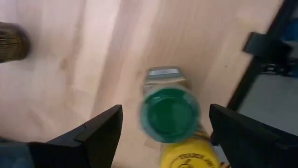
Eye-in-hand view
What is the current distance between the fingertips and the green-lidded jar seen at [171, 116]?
The separation between the fingertips and the green-lidded jar seen at [171, 116] measures 0.006 m.
